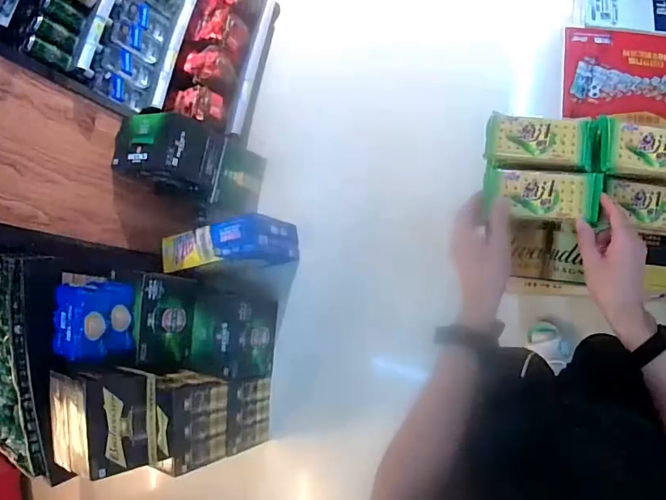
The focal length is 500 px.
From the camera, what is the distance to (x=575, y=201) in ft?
1.69

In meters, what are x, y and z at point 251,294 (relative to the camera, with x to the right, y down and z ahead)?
(-0.260, 0.138, 1.552)

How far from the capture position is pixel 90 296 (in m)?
1.20

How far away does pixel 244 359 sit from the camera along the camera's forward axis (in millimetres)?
1536

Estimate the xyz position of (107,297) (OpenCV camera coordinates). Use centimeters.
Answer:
(-62.1, 12.5, 125.4)

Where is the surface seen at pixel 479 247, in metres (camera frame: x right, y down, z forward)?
(0.164, -0.003, 0.544)

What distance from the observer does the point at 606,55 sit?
0.65m

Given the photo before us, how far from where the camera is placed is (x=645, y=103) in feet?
2.00

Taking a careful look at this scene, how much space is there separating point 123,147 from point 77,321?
1.969 feet

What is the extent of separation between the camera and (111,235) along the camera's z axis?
5.039 ft

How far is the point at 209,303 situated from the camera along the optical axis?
60.60 inches

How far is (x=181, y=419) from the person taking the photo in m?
1.28

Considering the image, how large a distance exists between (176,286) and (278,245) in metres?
0.36

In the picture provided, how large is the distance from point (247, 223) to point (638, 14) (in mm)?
1218

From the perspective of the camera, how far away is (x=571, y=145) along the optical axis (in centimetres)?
53.0
